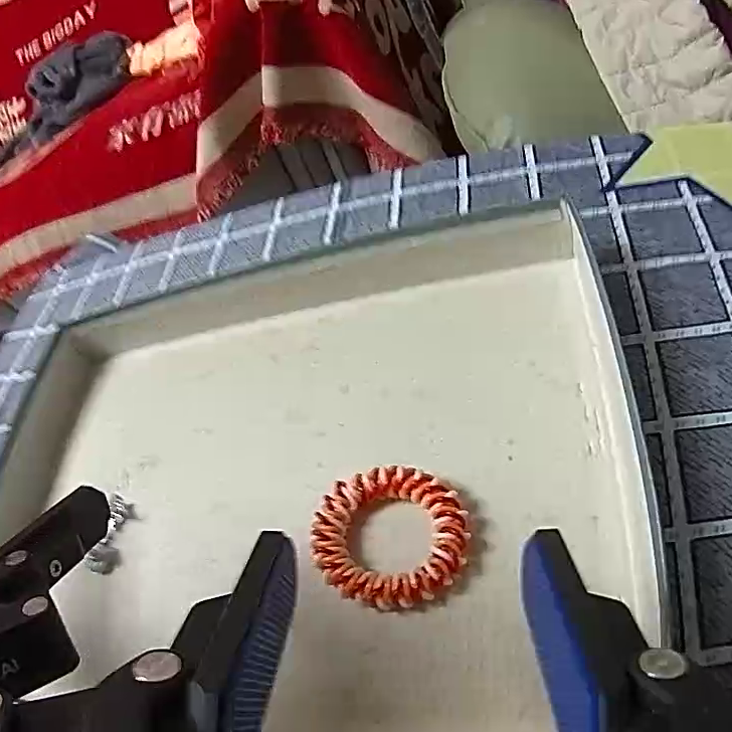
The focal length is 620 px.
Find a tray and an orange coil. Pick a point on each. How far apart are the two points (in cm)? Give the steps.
Tray: at (459, 353), depth: about 26.1 cm
Orange coil: at (380, 485), depth: about 21.8 cm
Gap in the image plane: about 5.9 cm
Depth gap = 26.1 - 21.8 = 4.3 cm
Distance = sqrt(gap in the image plane^2 + depth gap^2) = sqrt(5.9^2 + 4.3^2) = 7.3 cm
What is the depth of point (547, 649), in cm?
9.4
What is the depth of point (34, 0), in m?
1.175
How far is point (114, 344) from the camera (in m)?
0.332
